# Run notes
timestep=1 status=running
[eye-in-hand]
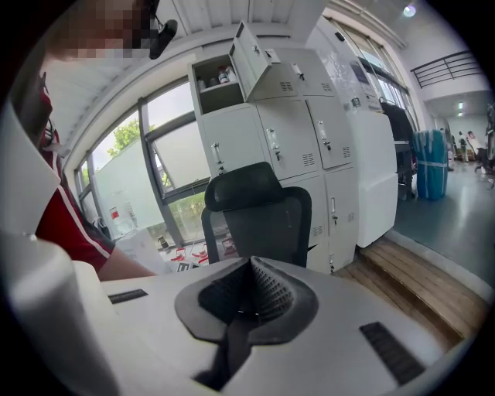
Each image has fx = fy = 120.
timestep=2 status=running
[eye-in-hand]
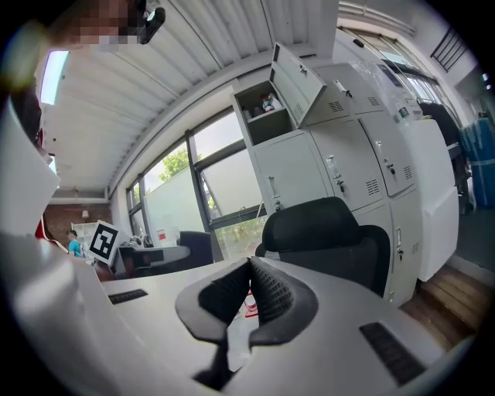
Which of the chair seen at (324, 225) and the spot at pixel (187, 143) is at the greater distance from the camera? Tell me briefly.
The spot at pixel (187, 143).

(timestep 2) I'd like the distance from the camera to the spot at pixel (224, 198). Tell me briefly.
Close to 152.8 centimetres.

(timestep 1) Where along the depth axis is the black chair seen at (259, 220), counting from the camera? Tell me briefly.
Roughly 50.3 centimetres.

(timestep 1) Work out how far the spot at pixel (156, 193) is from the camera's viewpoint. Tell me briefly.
Roughly 125.1 centimetres.

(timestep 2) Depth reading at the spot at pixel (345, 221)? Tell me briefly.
About 29.1 centimetres from the camera.

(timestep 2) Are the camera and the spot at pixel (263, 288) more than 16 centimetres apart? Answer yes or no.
No

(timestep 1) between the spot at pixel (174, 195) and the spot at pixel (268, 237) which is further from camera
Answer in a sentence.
The spot at pixel (174, 195) sits farther back.

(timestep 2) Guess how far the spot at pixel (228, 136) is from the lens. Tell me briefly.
Approximately 150.3 centimetres.

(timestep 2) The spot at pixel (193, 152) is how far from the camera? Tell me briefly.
Approximately 159.1 centimetres.

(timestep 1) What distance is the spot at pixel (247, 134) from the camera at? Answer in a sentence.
Its depth is about 55.2 centimetres.

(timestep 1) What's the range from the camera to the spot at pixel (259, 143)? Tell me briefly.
Looks like 56.4 centimetres.

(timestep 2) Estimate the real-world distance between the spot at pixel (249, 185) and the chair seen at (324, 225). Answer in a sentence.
That's roughly 113.9 centimetres.

